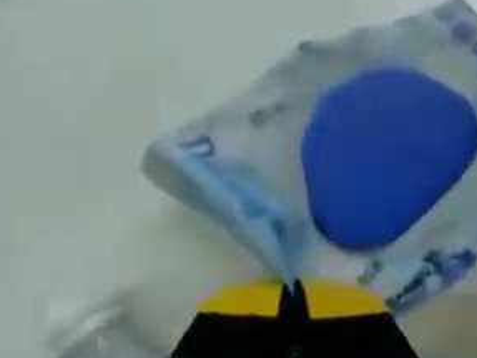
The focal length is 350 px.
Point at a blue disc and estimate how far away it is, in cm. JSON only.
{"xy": [393, 137], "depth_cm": 16.2}
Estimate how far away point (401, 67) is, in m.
0.18
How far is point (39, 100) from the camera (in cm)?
15.2
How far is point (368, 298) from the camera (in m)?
0.09
